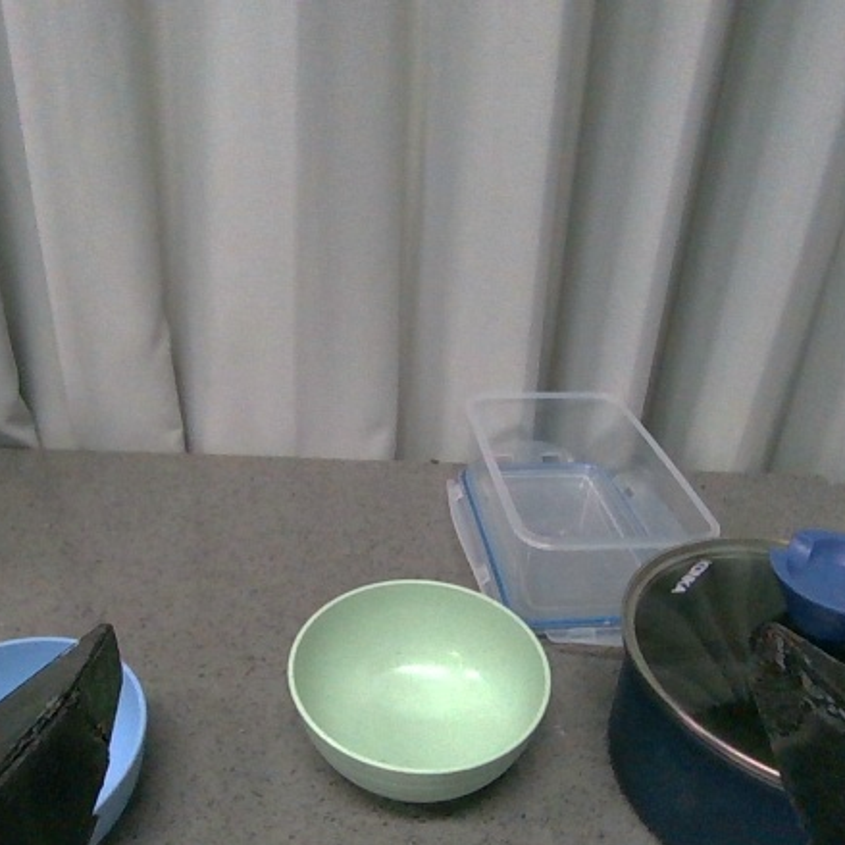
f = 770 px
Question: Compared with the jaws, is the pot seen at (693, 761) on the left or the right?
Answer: right

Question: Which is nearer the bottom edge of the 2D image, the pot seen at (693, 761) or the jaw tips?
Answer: the pot seen at (693, 761)

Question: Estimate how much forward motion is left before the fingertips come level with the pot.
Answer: 15.0 centimetres

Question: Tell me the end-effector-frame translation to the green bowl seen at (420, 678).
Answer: right 2.8 centimetres, down 26.3 centimetres, forward 25.5 centimetres

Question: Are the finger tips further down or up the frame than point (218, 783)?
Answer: up

